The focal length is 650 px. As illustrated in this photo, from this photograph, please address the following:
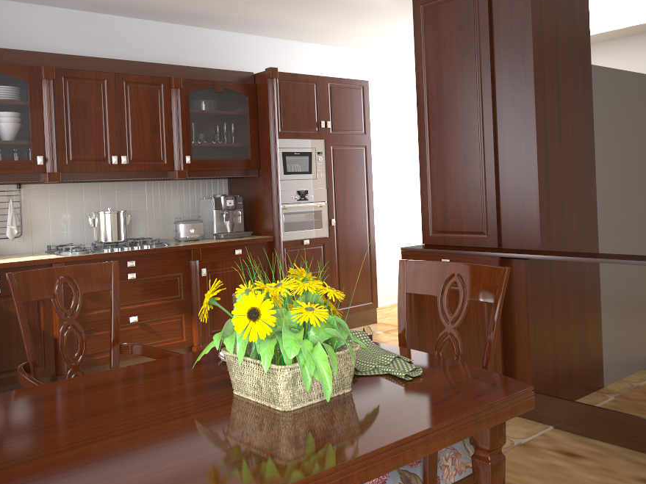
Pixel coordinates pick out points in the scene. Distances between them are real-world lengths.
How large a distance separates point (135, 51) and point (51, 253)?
159cm

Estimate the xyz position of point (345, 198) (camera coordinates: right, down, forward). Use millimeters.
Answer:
(176, -349, 5204)

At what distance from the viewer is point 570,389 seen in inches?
134

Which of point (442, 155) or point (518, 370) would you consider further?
point (442, 155)

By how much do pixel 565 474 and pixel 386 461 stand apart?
1.92 meters

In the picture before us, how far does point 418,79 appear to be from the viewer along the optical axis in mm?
3646

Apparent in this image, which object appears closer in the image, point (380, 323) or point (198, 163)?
point (198, 163)

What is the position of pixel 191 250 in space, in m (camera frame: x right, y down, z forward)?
(-0.87, 0.05, 4.28)

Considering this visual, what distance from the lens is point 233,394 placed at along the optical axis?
1258 mm

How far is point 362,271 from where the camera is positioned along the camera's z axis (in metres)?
5.36

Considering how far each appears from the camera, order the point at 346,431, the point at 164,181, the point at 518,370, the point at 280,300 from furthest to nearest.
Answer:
the point at 164,181
the point at 518,370
the point at 280,300
the point at 346,431

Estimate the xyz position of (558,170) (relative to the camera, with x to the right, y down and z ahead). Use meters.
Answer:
(1.18, -0.36, 3.29)

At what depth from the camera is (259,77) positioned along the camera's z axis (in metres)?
4.71

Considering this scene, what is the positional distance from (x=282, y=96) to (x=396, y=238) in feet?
7.32

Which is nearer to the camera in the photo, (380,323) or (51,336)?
(51,336)

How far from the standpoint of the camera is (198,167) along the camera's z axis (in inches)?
176

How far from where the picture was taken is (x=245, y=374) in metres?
1.25

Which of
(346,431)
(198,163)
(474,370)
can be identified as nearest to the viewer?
(346,431)

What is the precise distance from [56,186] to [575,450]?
343 centimetres

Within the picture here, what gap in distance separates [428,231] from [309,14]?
2.05 meters

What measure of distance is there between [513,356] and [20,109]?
9.92 feet

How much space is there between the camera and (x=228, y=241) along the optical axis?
446cm

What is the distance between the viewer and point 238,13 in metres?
4.60
